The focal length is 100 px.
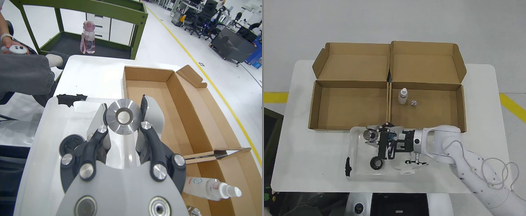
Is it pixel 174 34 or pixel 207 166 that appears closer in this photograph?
pixel 207 166

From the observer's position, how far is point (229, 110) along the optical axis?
1.397m

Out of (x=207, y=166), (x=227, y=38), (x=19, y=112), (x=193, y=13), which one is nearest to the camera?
(x=207, y=166)

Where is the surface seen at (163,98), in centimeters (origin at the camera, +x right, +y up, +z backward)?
(14.3, 2.3, -39.9)

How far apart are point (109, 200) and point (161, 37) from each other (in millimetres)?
3118

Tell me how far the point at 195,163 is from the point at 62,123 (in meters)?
0.408

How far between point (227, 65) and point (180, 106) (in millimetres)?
3438

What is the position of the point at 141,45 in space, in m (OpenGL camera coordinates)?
(0.270, 1.214, -1.981)

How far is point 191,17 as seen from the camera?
328.7 cm

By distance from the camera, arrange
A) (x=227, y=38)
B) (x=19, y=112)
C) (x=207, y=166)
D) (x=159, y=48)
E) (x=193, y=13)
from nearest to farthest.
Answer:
(x=207, y=166), (x=19, y=112), (x=159, y=48), (x=227, y=38), (x=193, y=13)

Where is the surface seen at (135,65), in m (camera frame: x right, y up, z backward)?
(0.038, 0.195, -0.493)

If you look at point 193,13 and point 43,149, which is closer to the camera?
point 43,149

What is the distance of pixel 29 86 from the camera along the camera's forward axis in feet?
1.136

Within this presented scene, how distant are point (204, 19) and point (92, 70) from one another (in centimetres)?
446.0

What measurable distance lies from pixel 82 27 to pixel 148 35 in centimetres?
150.2

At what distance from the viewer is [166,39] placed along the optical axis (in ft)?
7.953

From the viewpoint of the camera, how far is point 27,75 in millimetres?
339

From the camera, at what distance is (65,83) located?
1.202 feet

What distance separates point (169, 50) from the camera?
209.6cm

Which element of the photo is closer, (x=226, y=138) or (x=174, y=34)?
(x=226, y=138)

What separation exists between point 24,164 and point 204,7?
16.753 feet

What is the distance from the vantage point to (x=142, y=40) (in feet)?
6.915

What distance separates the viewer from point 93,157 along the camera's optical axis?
6.5 cm
